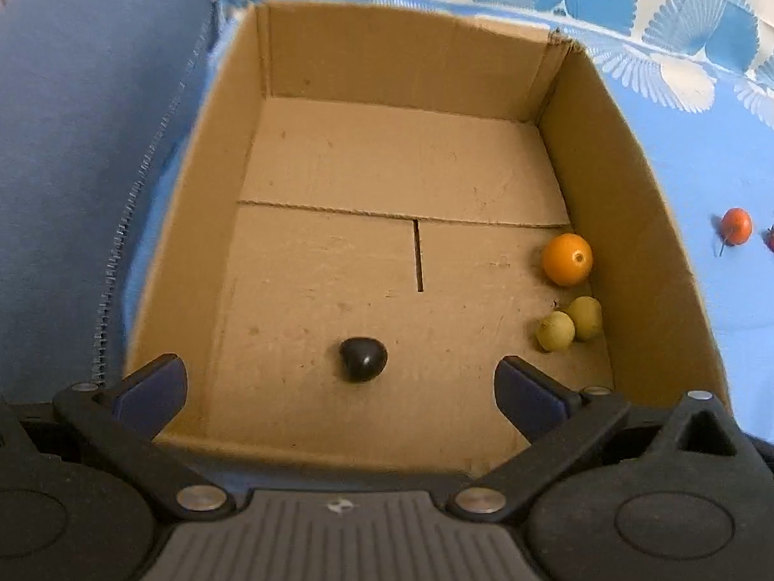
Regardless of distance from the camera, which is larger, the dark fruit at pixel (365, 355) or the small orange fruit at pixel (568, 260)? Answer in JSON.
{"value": "small orange fruit"}
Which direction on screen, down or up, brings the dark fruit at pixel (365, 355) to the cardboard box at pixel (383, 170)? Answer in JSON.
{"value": "up"}
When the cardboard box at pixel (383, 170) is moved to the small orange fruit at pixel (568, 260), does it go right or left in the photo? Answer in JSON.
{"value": "right"}
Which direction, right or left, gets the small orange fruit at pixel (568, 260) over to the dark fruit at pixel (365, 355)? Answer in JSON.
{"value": "left"}
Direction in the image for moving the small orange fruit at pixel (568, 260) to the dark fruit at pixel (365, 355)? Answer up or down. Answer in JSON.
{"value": "down"}
